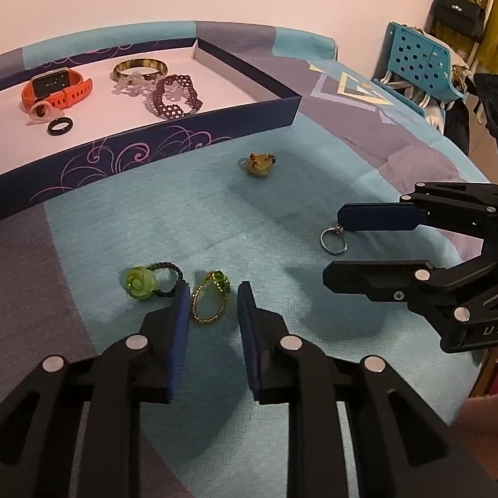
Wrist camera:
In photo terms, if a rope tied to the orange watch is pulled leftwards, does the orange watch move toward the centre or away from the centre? away from the centre
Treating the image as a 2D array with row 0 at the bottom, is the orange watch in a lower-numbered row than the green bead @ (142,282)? no
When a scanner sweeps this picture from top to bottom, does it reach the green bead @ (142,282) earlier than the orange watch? no
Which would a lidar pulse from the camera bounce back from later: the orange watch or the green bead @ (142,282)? the orange watch
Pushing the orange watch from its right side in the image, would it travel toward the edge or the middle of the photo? the edge
